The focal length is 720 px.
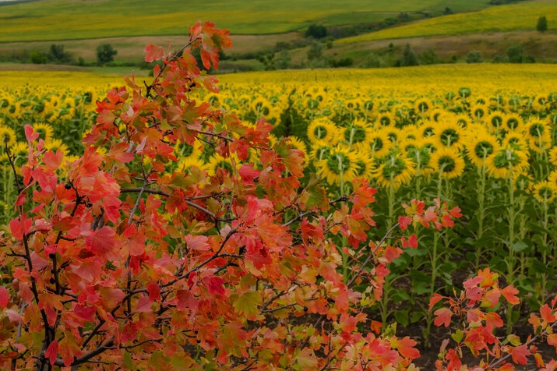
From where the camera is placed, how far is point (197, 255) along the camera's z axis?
1723 millimetres

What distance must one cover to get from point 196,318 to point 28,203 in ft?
21.0

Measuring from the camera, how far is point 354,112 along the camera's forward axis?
11164mm

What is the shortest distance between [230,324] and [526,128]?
7073 mm

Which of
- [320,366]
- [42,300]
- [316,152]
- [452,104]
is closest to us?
[42,300]

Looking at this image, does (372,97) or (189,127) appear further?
(372,97)

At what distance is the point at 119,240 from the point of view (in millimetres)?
1605

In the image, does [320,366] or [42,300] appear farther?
[320,366]

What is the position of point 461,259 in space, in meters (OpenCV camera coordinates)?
(1.89, 0.76, 7.31)

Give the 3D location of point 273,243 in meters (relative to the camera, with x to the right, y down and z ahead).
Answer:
(-0.01, 0.13, 1.57)

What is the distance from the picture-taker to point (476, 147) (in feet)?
20.7

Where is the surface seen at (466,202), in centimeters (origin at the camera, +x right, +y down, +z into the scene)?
(178, 16, 670)

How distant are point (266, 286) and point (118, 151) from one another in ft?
4.47

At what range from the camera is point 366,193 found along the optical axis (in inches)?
86.3

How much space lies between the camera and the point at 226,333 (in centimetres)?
179

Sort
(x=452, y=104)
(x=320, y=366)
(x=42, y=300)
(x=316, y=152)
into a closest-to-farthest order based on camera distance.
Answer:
(x=42, y=300), (x=320, y=366), (x=316, y=152), (x=452, y=104)

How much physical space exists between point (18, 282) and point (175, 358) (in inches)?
16.2

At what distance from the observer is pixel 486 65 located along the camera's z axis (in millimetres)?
47090

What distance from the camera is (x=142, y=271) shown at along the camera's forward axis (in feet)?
5.47

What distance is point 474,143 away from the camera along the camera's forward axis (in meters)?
6.27

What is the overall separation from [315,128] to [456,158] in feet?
5.01

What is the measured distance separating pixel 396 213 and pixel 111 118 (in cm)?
426

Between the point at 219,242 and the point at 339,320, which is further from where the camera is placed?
the point at 339,320
